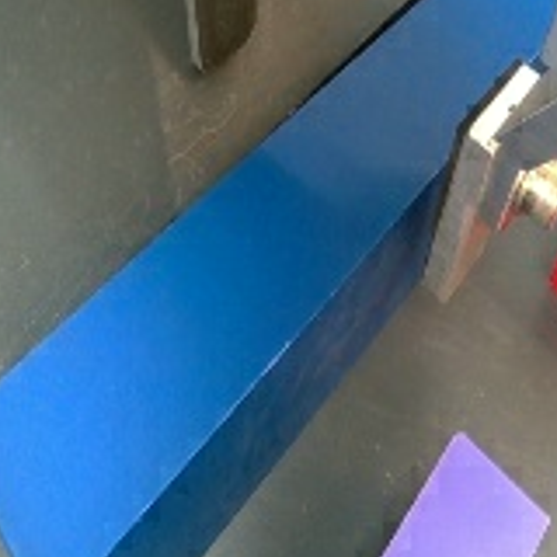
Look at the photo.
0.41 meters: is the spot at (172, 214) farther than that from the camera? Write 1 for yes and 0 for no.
0

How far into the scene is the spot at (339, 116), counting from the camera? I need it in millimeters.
I'd estimate 143 millimeters.

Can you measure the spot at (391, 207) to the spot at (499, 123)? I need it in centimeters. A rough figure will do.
Close to 3 centimeters.

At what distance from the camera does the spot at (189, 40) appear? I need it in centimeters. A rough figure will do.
Somewhere near 16 centimeters.

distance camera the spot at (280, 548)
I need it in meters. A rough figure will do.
It's roughly 0.13 meters from the lens.

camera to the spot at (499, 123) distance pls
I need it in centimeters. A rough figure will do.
Estimated at 11 centimeters.

